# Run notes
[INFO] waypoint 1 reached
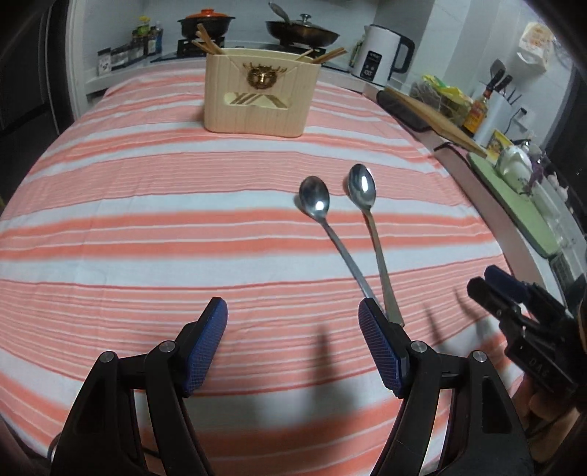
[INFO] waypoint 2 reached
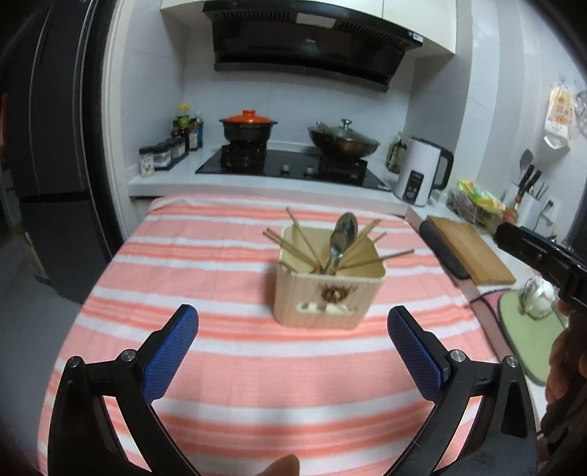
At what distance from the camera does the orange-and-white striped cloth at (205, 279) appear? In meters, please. The orange-and-white striped cloth at (205, 279) sits about 0.427m away.
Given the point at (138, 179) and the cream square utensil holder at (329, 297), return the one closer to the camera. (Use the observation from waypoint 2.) The cream square utensil holder at (329, 297) is the nearer one.
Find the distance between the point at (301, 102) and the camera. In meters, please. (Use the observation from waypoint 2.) Roughly 1.035m.
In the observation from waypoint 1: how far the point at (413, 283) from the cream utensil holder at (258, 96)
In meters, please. roughly 0.304m
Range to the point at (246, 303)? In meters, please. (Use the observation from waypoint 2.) That's 0.393m.
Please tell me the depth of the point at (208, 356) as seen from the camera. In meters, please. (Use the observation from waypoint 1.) About 0.085m from the camera.
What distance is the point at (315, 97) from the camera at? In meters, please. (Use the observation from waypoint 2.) That's 1.021m.
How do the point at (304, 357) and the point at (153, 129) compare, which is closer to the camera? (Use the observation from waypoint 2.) The point at (304, 357) is closer.
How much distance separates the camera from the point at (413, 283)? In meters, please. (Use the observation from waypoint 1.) That's 0.202m.
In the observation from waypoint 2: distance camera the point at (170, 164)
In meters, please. It's roughly 0.790m from the lens.
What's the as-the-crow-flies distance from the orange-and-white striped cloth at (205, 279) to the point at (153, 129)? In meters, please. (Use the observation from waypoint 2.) Approximately 0.756m.
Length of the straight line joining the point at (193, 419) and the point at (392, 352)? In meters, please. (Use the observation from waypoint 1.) They're about 0.126m apart.
